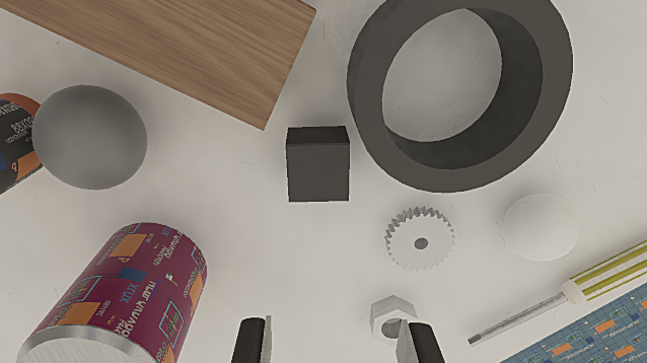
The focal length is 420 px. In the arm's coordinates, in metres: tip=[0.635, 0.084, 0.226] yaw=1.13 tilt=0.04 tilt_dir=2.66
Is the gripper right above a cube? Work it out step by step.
Cube: pixel (317, 163)
Where the gripper would land: (321, 164)
Gap right in the image ≈ -0.002 m
Gap up in the image ≈ 0.000 m
Image right, in the arm's axes = (cos(yaw), sin(yaw)) = (cos(1.13), sin(1.13)) = (0.427, 0.904)
Image up, in the arm's axes = (-sin(yaw), cos(yaw)) = (-0.904, 0.427)
Move = gap right × image right + gap up × image up = -0.002 × (0.427, 0.904) + 0.000 × (-0.904, 0.427) = (-0.001, -0.002) m
Goal = tip + move = (0.635, 0.084) + (-0.001, -0.002) = (0.634, 0.082) m
Length of the move = √((-0.001)² + (-0.002)²) = 0.002 m
Lined up (within 0.02 m)? 0.002 < 0.02, so yes
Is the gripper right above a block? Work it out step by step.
Block: pixel (152, 14)
Where the gripper would land: (321, 164)
Gap right in the image ≈ -0.077 m
Gap up in the image ≈ 0.073 m
Image right, in the arm's axes = (cos(yaw), sin(yaw)) = (cos(1.13), sin(1.13)) = (0.427, 0.904)
Image up, in the arm's axes = (-sin(yaw), cos(yaw)) = (-0.904, 0.427)
Move = gap right × image right + gap up × image up = -0.077 × (0.427, 0.904) + 0.073 × (-0.904, 0.427) = (-0.099, -0.038) m
Goal = tip + move = (0.635, 0.084) + (-0.099, -0.038) = (0.536, 0.046) m
Length of the move = √((-0.099)² + (-0.038)²) = 0.106 m
Lined up (within 0.02 m)? 0.106 ≥ 0.02, so no
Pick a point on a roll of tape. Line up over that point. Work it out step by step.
Roll of tape: pixel (512, 103)
Where the gripper would land: (321, 164)
Gap right in the image ≈ 0.102 m
Gap up in the image ≈ 0.035 m
Image right, in the arm's axes = (cos(yaw), sin(yaw)) = (cos(1.13), sin(1.13)) = (0.427, 0.904)
Image up, in the arm's axes = (-sin(yaw), cos(yaw)) = (-0.904, 0.427)
Move = gap right × image right + gap up × image up = 0.102 × (0.427, 0.904) + 0.035 × (-0.904, 0.427) = (0.012, 0.107) m
Goal = tip + move = (0.635, 0.084) + (0.012, 0.107) = (0.647, 0.191) m
Length of the move = √(0.012² + 0.107²) = 0.108 m
Already lined up (within 0.02 m)? 0.108 ≥ 0.02, so no
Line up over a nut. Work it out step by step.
Nut: pixel (387, 311)
Where the gripper would land: (321, 164)
Gap right in the image ≈ 0.054 m
Gap up in the image ≈ -0.119 m
Image right, in the arm's axes = (cos(yaw), sin(yaw)) = (cos(1.13), sin(1.13)) = (0.427, 0.904)
Image up, in the arm's axes = (-sin(yaw), cos(yaw)) = (-0.904, 0.427)
Move = gap right × image right + gap up × image up = 0.054 × (0.427, 0.904) + (-0.119) × (-0.904, 0.427) = (0.131, -0.002) m
Goal = tip + move = (0.635, 0.084) + (0.131, -0.002) = (0.766, 0.082) m
Length of the move = √(0.131² + (-0.002)²) = 0.131 m
Already lined up (within 0.02 m)? 0.131 ≥ 0.02, so no
